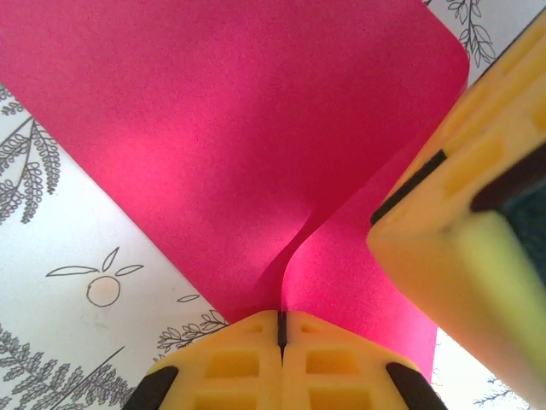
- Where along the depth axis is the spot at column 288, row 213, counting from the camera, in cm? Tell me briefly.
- Estimated at 9.1 cm.
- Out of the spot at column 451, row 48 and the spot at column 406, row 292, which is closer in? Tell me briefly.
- That's the spot at column 406, row 292.
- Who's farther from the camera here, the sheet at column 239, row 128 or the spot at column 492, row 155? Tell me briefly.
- The sheet at column 239, row 128, by depth.
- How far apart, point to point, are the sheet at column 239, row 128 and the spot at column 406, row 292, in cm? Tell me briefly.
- Looks like 5.6 cm.
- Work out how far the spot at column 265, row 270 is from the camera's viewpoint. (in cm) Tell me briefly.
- I'd say 9.2 cm.
